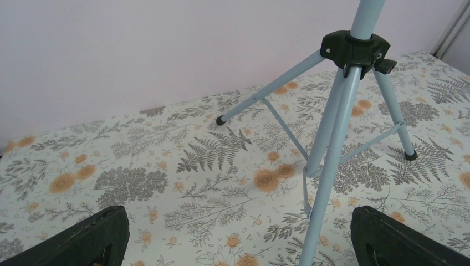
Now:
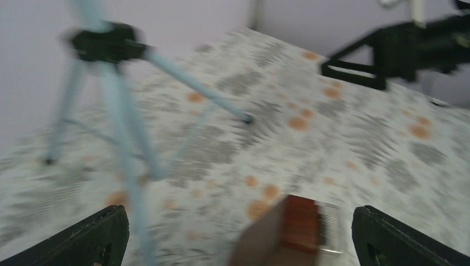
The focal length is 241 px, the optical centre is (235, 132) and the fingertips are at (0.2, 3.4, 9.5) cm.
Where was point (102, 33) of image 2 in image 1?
[362, 40]
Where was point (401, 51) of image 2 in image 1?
out of view
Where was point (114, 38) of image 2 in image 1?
[372, 48]
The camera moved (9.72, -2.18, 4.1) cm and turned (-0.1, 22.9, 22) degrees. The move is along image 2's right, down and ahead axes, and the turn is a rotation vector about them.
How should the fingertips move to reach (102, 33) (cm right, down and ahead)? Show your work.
In image 1: (362, 40)
Lens distortion: small
Corrected for the turn = (362, 40) rotated by (0.1, -22.9, -22) degrees = (219, 28)
Disparity in x = 219 - 102 = 117 px
Pixels from centre = 219 - 235 = -16 px
Depth = (focal length * move right - pixels from centre * move ahead) / disparity = (241 * 9.72 - (-16) * 4.1) / 117 = (2342.52 - (-65.6)) / 117 = 2408.12 / 117 = 20.6 cm
Right of the camera ≈ -11.5 cm
Down from the camera ≈ -8.6 cm
Offset = (right, down, depth) - fingertips = (-11.5, -8.6, 20.6) - (0.2, 3.4, 9.5) = (-11.7, -12.0, 11.1) cm
Is that point where the fingertips would close? no
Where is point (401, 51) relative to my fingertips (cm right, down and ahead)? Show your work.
In image 1: out of view, so can't triangulate
Depth ≈ 24.5 cm
Right of the camera ≈ 17.1 cm
Down from the camera ≈ -8.4 cm
Offset = (right, down, depth) - fingertips = (17.1, -8.4, 24.5) - (0.2, 3.4, 9.5) = (16.9, -11.8, 15.0) cm
Is that point where the fingertips would close? no
